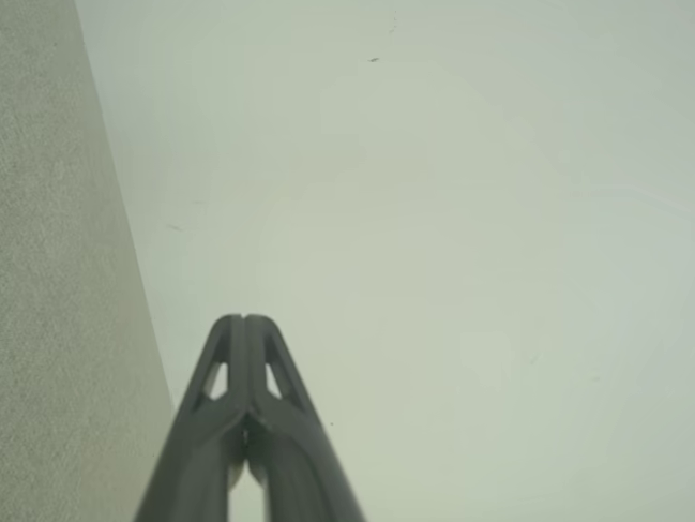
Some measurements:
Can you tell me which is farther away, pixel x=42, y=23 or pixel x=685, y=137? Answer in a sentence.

I'd go with pixel x=685, y=137.

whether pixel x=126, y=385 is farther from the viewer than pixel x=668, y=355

no

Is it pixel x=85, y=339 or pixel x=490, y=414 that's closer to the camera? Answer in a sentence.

That would be pixel x=85, y=339.

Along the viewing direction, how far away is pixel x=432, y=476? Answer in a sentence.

The depth is 30.6 inches.

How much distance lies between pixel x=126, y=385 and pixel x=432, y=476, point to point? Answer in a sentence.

My estimate is 21.2 inches.

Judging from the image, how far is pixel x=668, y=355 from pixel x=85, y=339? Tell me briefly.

Roughly 27.3 inches in a straight line.

